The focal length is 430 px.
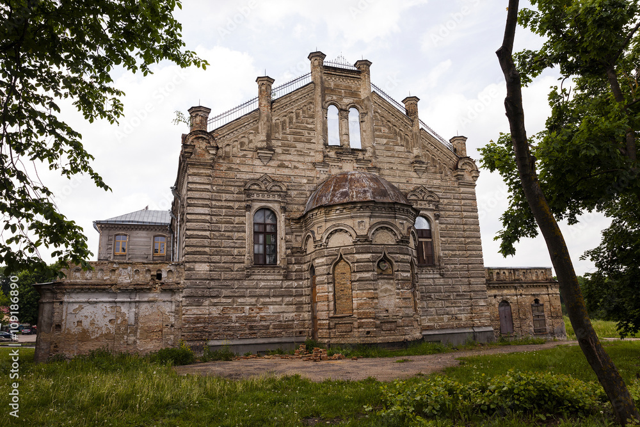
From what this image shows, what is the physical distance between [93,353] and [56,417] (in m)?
8.45

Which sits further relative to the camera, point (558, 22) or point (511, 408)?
point (558, 22)

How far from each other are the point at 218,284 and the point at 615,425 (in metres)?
13.7

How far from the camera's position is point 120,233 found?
31.1 metres

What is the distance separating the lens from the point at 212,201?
57.7 ft

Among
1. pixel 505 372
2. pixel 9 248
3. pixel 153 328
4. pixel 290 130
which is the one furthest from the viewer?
pixel 290 130

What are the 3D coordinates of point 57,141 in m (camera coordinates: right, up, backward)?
(-4.55, 1.24, -7.40)

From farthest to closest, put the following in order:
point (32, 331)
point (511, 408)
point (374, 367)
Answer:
point (32, 331) > point (374, 367) > point (511, 408)

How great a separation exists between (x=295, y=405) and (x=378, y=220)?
10.0 metres

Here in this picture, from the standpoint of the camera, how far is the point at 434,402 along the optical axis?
690 centimetres

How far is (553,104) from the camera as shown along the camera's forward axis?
12.8 m

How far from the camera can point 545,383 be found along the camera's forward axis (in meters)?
6.86

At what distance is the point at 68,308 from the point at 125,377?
21.4ft

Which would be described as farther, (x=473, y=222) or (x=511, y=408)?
(x=473, y=222)

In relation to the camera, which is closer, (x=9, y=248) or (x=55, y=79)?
(x=9, y=248)

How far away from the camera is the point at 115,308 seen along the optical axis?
1552cm

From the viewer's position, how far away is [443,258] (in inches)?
798

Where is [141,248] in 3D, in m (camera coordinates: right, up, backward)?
(-13.01, -2.52, -31.12)

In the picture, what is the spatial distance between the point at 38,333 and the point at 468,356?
14449mm

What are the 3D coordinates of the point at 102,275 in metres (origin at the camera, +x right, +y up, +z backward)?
(-7.98, -2.28, -15.66)

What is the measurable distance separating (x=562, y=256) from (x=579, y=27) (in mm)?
8290

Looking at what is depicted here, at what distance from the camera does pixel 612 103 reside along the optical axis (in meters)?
12.0

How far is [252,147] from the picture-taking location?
61.6ft
